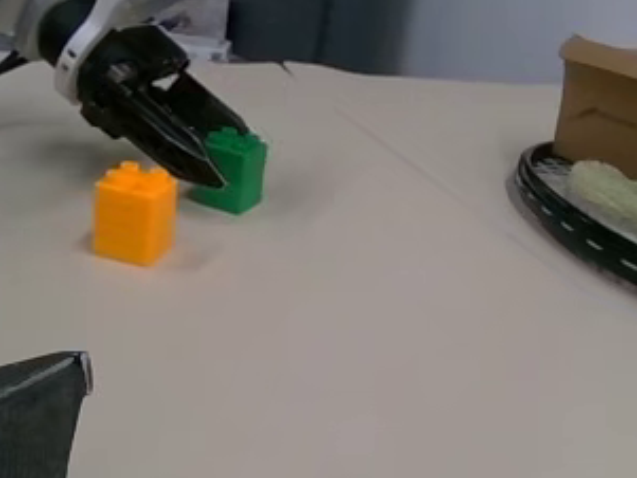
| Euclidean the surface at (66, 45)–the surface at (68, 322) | 18.2 cm. |
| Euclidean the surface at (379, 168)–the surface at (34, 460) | 52.1 cm. |
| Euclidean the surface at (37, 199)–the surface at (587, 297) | 29.2 cm. |
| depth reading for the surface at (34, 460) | 8.2 cm. |
